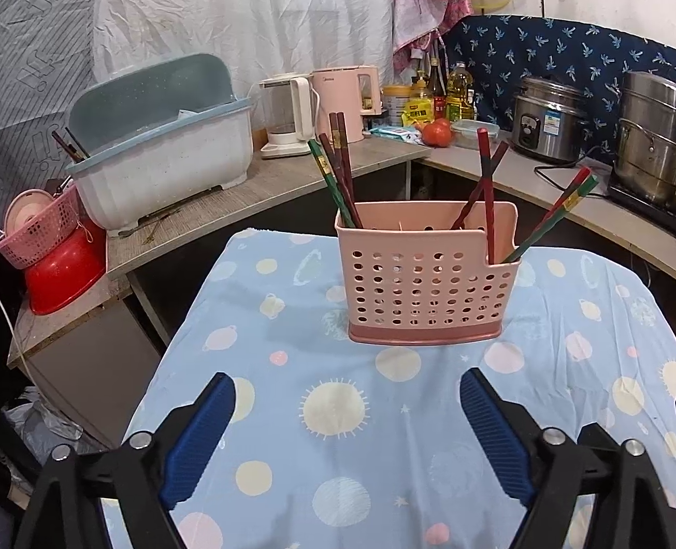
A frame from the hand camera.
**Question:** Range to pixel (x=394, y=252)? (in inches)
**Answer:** Roughly 11.4 inches

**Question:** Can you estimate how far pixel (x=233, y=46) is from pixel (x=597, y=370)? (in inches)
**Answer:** Roughly 41.5 inches

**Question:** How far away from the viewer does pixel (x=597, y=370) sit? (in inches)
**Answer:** Roughly 10.7 inches

